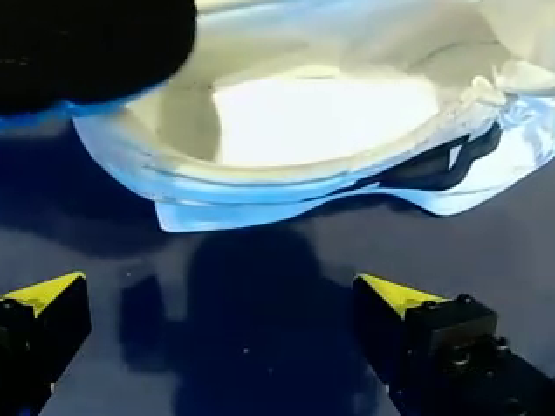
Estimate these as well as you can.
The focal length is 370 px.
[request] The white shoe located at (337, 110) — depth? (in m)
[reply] 0.175 meters
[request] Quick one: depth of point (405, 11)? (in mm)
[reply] 130 millimeters
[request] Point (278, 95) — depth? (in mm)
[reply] 172 millimeters
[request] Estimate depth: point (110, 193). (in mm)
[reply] 191 millimeters
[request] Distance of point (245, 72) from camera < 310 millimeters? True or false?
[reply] true
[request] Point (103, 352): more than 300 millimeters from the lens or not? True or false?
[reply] false
